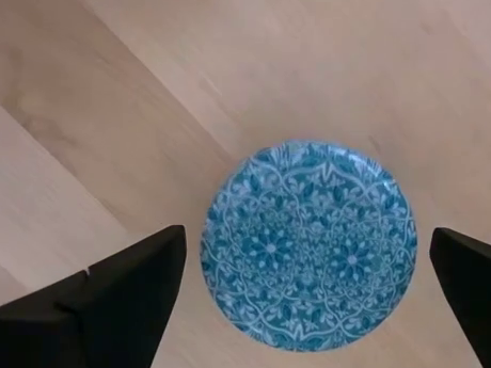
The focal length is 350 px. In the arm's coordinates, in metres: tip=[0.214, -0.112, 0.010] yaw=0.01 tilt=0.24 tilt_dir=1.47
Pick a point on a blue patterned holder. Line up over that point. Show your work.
Blue patterned holder: at (307, 244)
Going straight down, the gripper lands at: (314, 244)
Offset right in the picture ≈ -0.003 m
Offset up in the picture ≈ 0.004 m
Picture right, in the arm's axes = (cos(yaw), sin(yaw)) = (cos(0.01), sin(0.01)) = (1.000, 0.010)
Picture up, in the arm's axes = (-sin(yaw), cos(yaw)) = (-0.010, 1.000)
Move = offset right · picture right + offset up · picture up = -0.003 · (1.000, 0.010) + 0.004 · (-0.010, 1.000) = (-0.003, 0.004) m
Goal = tip + move = (0.214, -0.112) + (-0.003, 0.004) = (0.211, -0.108) m
Length of the move = √((-0.003)² + 0.004²) = 0.005 m
Lined up before the move (within 0.02 m)? 0.005 < 0.02, so yes
